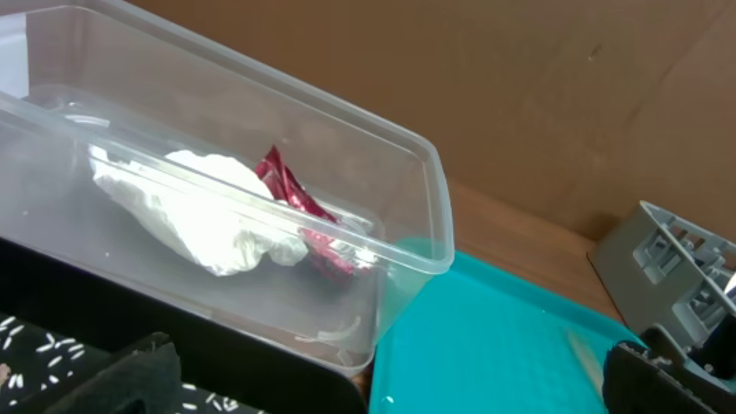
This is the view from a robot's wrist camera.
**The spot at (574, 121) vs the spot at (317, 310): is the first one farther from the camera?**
yep

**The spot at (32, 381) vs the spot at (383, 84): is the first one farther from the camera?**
nope

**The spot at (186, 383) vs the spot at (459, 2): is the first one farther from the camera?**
nope

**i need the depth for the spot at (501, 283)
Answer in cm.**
44.1 cm

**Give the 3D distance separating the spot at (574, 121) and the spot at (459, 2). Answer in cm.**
21.9 cm

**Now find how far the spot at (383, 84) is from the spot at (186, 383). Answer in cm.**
43.1 cm

